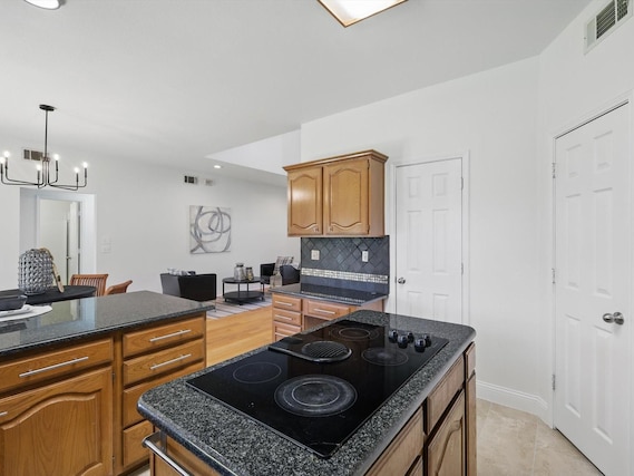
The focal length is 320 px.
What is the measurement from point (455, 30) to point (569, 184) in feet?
4.26

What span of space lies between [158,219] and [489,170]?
19.2 ft

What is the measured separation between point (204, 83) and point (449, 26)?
2069 mm

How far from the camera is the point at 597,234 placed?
1.87m

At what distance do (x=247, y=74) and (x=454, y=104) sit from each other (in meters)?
1.83

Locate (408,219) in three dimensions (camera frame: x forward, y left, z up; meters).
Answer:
(3.05, -0.88, 0.18)

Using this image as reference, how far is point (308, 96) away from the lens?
10.3 feet

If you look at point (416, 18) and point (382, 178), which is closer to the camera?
point (416, 18)

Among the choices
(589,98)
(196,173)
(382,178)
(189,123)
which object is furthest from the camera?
(196,173)

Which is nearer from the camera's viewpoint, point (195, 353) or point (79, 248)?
point (195, 353)

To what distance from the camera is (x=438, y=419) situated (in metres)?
1.12

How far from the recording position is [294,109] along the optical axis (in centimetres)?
347

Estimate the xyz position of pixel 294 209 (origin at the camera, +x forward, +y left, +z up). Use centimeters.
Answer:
(349, 24, 32)

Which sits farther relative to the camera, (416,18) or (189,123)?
(189,123)

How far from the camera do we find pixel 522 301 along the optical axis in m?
2.50

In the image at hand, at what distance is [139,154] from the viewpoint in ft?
17.8

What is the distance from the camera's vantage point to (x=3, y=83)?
2.86 metres

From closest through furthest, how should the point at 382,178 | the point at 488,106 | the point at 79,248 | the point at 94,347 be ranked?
the point at 94,347
the point at 488,106
the point at 382,178
the point at 79,248

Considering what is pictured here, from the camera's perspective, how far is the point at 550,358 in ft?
7.50

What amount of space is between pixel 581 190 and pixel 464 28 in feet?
4.32

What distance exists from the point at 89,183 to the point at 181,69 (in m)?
3.73

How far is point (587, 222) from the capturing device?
1954mm

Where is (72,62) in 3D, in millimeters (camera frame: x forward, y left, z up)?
(2536, 1935, 1388)
